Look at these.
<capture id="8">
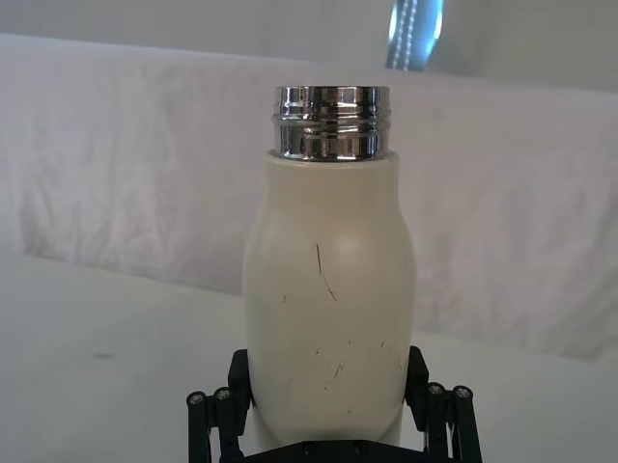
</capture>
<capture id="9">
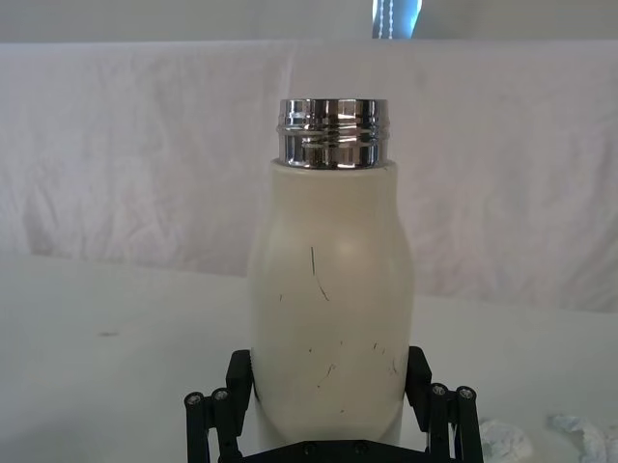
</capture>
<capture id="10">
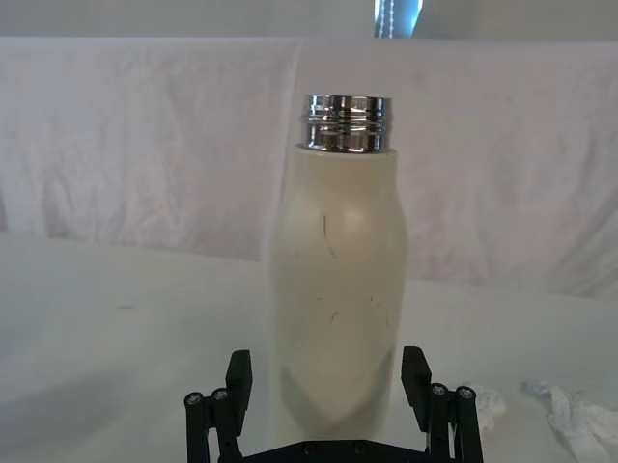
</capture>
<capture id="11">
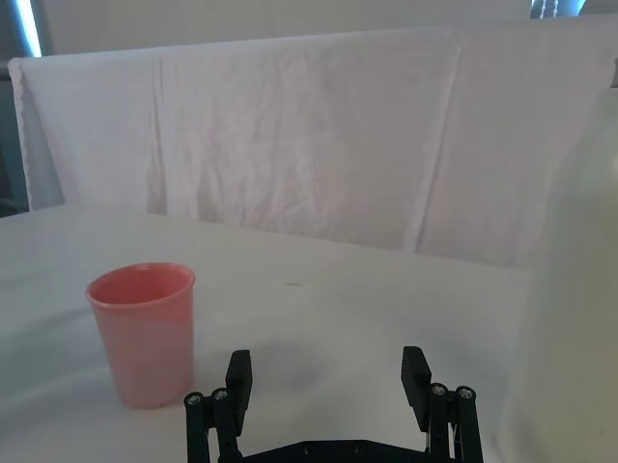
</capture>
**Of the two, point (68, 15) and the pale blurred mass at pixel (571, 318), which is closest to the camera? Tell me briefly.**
I'd say the pale blurred mass at pixel (571, 318).

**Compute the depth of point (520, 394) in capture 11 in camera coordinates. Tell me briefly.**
The depth is 202 millimeters.

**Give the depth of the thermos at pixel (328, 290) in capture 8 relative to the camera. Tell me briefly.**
Roughly 124 millimeters from the viewpoint.

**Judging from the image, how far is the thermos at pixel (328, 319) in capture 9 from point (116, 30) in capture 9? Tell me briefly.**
Just about 913 millimeters.

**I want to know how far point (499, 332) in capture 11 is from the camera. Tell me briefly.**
It's about 353 millimeters away.

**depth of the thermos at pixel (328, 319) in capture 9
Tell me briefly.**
It's about 128 millimeters away.

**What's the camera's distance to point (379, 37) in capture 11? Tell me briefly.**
It's 542 millimeters away.

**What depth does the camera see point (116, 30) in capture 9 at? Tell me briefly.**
Approximately 794 millimeters.

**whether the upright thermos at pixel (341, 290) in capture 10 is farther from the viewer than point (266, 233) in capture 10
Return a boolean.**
false

